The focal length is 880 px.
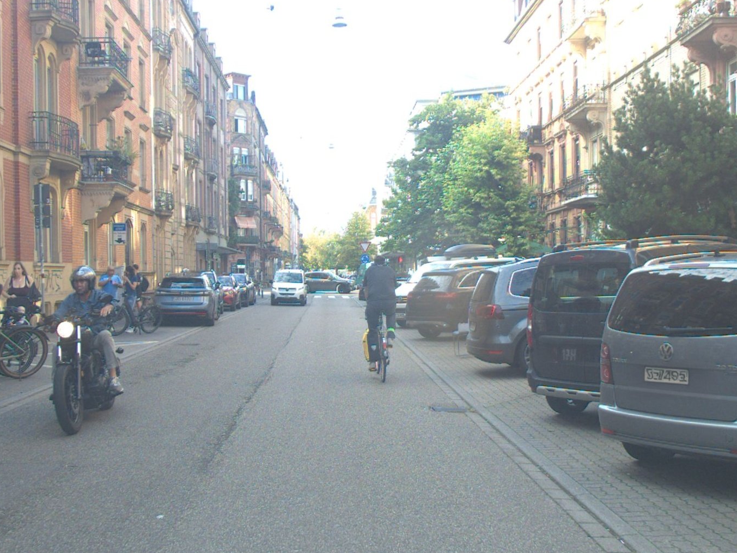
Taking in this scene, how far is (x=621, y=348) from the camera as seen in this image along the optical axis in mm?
6786

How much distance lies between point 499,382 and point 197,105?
140 feet

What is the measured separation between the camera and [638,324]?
259 inches

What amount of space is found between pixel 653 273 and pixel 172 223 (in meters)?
38.9

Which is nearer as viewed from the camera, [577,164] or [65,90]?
[65,90]

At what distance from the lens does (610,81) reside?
1475 inches

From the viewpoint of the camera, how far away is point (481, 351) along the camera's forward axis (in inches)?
516

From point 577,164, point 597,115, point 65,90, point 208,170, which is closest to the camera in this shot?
point 65,90

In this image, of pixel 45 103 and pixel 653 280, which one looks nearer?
pixel 653 280

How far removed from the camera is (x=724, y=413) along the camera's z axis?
6.06 m

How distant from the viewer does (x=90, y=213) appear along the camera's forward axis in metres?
27.8

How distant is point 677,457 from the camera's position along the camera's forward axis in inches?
291

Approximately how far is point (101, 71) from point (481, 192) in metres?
21.4

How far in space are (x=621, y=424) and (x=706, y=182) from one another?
17.8 metres

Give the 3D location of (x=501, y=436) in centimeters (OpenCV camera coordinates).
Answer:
(132, 151, 876)

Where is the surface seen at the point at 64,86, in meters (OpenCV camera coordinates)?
(-9.05, -5.40, 25.99)

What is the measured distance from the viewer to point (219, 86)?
208 feet

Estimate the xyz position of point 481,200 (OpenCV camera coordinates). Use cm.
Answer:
(556, -357, 4349)

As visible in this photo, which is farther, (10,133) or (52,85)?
(52,85)

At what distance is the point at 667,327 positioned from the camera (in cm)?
645

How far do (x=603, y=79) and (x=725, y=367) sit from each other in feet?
114

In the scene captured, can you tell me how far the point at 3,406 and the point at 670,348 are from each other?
7.36 meters

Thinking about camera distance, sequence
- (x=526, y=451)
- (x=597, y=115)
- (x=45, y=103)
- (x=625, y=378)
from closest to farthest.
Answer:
(x=625, y=378) → (x=526, y=451) → (x=45, y=103) → (x=597, y=115)
